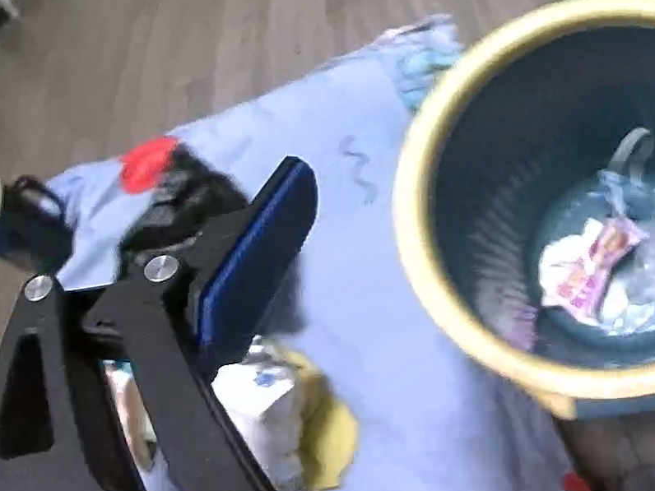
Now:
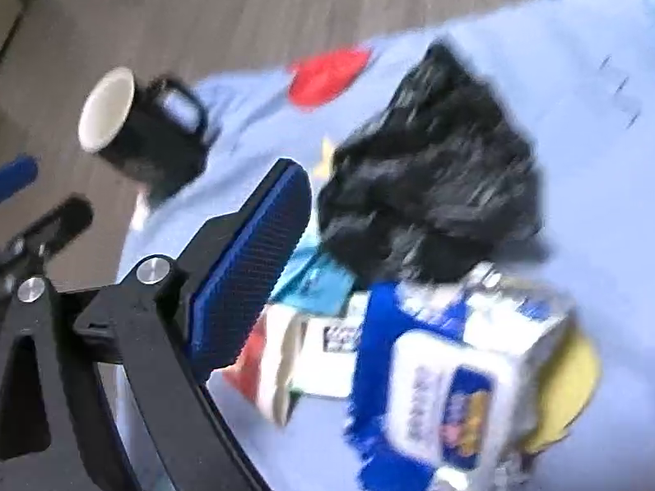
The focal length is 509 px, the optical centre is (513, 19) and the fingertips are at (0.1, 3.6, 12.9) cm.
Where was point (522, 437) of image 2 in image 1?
[295, 483]
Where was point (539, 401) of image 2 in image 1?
[309, 453]
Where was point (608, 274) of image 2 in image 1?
[354, 343]
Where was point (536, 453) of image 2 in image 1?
out of view
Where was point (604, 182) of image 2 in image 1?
[346, 259]
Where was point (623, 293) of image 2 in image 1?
[369, 360]
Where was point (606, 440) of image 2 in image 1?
[373, 489]
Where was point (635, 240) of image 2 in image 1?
[373, 313]
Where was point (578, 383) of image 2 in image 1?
[342, 438]
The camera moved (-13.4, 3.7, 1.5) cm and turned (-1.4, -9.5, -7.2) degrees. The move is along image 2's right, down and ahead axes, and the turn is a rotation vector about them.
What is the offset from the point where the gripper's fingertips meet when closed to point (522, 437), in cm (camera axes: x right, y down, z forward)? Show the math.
Match in image 1: (295, 483)
Lens distortion: too large to triangulate
Depth by eye ≈ 21.3 cm
Right of the camera ≈ 0.5 cm
Down from the camera ≈ 23.4 cm
From the fingertips = (right, down, depth) − fingertips = (0.5, 23.4, 21.3) − (0.1, 3.6, 12.9) = (0.4, 19.8, 8.4) cm
Between the fingers? no
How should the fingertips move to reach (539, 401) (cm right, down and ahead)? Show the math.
Match in image 1: (309, 453)
Lens distortion: too large to triangulate
Depth by eye ≈ 22.7 cm
Right of the camera ≈ 1.5 cm
Down from the camera ≈ 21.6 cm
From the fingertips = (right, down, depth) − fingertips = (1.5, 21.6, 22.7) − (0.1, 3.6, 12.9) = (1.4, 18.0, 9.8) cm
Between the fingers? no
